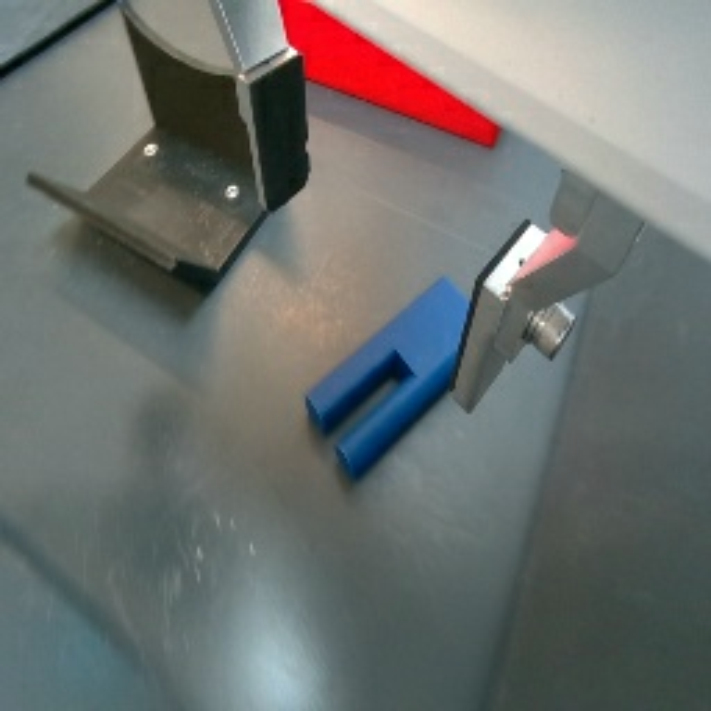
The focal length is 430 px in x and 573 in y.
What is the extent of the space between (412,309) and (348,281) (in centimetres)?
4.9

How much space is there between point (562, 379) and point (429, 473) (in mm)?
90

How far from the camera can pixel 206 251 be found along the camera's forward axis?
10.85 inches

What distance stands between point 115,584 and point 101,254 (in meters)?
0.168

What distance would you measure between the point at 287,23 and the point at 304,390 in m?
0.251

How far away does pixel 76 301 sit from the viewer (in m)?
0.267

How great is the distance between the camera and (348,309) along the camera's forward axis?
264mm

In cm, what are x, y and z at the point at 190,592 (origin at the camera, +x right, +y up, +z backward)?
(-7.0, -7.9, -19.2)

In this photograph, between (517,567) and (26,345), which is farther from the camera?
(26,345)

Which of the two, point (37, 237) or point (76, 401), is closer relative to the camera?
point (76, 401)

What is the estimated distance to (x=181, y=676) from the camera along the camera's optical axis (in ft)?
0.581

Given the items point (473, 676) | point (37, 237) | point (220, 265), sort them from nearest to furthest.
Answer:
1. point (473, 676)
2. point (220, 265)
3. point (37, 237)

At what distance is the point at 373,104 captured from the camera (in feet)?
1.185

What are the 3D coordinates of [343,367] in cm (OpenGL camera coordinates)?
(-0.2, -0.5, -22.7)

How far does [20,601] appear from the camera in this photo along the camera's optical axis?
174 millimetres

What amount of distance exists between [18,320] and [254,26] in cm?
21.2

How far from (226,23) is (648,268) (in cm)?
23.0

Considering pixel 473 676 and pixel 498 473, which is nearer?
pixel 473 676

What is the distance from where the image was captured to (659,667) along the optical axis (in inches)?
5.27

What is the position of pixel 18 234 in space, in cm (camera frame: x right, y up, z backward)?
(-22.6, 6.2, -29.4)

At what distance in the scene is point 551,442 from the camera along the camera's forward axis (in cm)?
22.3

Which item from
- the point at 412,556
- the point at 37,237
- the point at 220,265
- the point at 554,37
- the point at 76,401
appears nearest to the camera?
the point at 554,37

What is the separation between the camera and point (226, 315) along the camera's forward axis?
0.860ft
